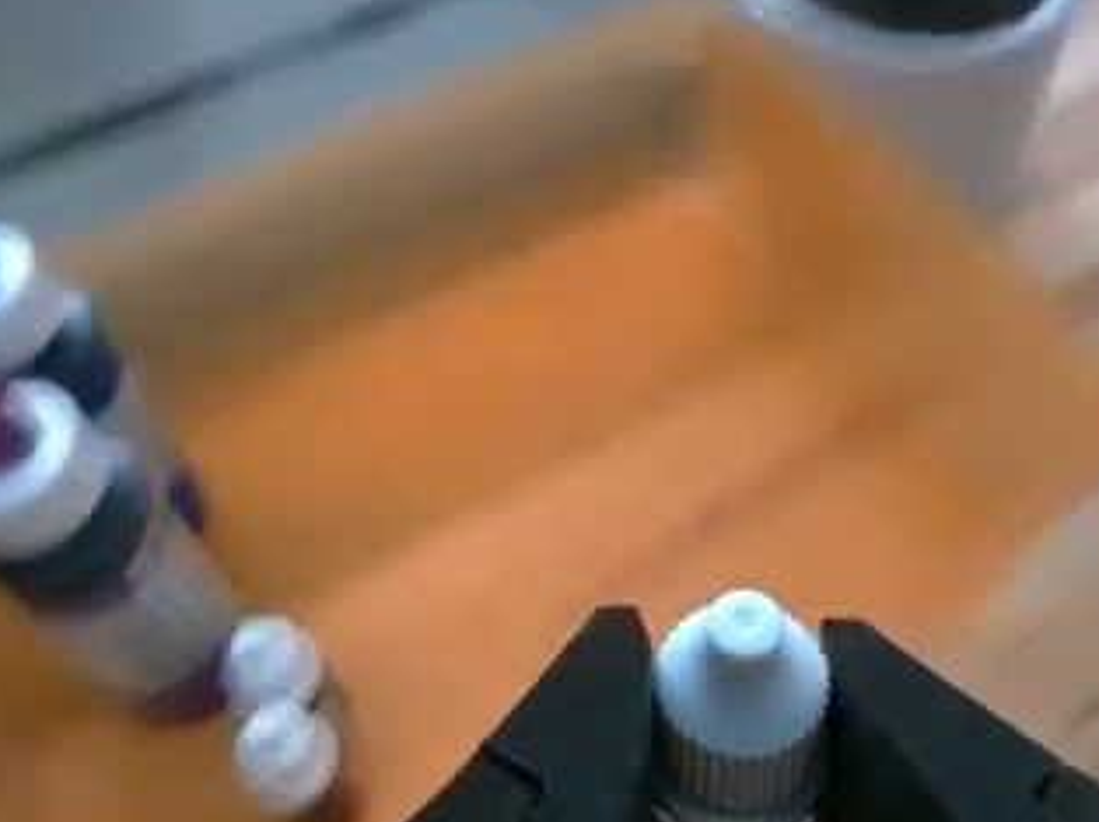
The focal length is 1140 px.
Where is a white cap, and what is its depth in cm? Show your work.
Position in the image: (288, 746)
Edge pixels: (250, 718), (324, 793)
Span in pixels = √((324 - 250)² + (793 - 718)²) = 105 px
True span ≈ 2.2 cm
Distance from the camera = focal length × true span / span in pixels = 1140 × 2.2 / 105 = 23.9 cm
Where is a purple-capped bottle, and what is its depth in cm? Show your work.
Position in the image: (78, 540)
Edge pixels: (9, 592), (135, 466)
Span in pixels = √((135 - 9)² + (592 - 466)²) = 178 px
True span ≈ 3.4 cm
Distance from the camera = focal length × true span / span in pixels = 1140 × 3.4 / 178 = 21.8 cm
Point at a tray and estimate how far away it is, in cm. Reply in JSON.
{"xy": [586, 351], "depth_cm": 33.5}
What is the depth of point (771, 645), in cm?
8.8
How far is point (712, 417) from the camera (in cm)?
32.2
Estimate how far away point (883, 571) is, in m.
0.294
